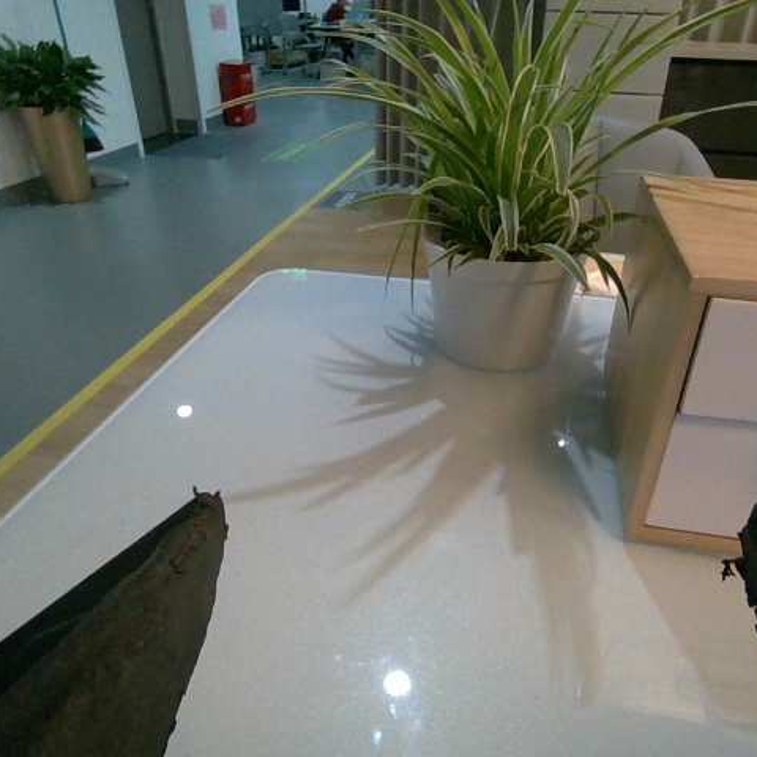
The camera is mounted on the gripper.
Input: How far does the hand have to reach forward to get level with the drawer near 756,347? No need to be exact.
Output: 25 cm
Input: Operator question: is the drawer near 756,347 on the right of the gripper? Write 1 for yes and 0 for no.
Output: 1
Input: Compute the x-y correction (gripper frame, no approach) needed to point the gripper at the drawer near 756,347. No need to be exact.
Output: 19 cm to the right / 9 cm down
